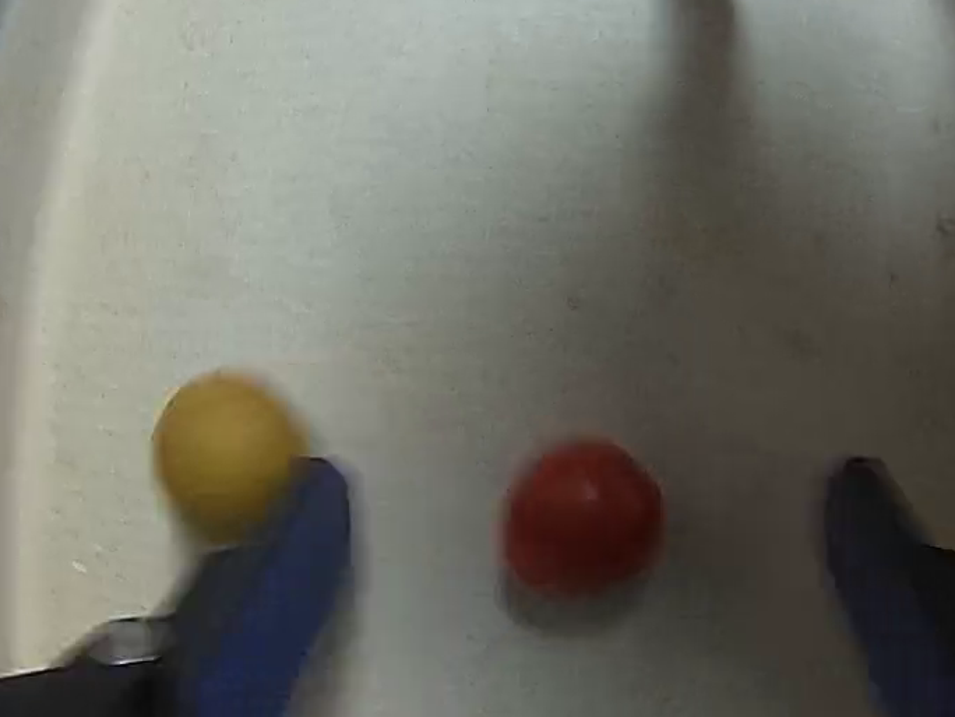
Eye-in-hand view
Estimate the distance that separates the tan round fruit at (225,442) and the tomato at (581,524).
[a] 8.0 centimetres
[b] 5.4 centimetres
b
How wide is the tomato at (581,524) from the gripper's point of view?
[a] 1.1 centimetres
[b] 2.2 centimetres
b
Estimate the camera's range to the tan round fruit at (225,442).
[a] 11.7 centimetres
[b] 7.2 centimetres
a
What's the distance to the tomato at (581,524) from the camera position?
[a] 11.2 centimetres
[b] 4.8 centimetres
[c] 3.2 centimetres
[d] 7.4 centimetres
a
